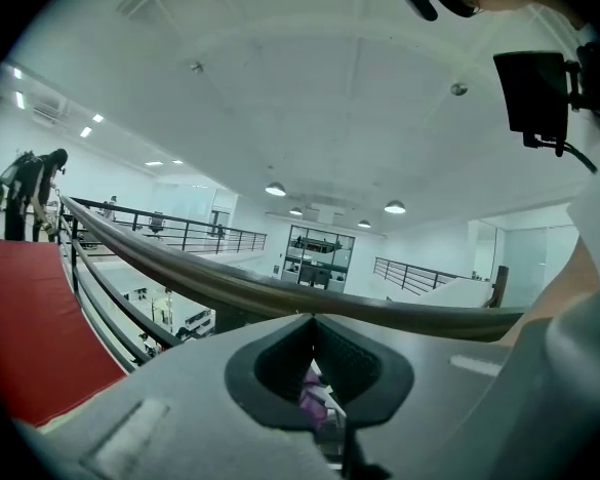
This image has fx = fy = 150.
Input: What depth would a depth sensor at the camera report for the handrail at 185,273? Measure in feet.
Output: 0.8
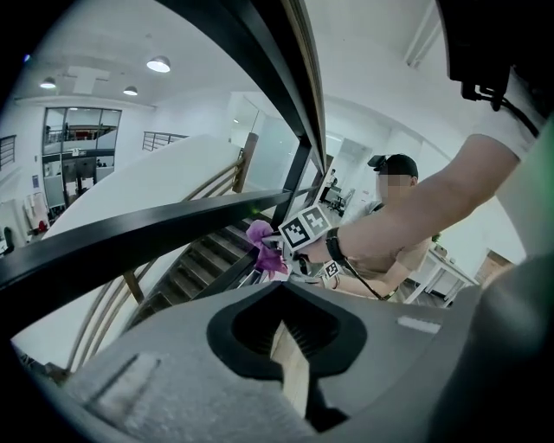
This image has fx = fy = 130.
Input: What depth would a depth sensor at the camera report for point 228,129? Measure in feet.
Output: 8.7
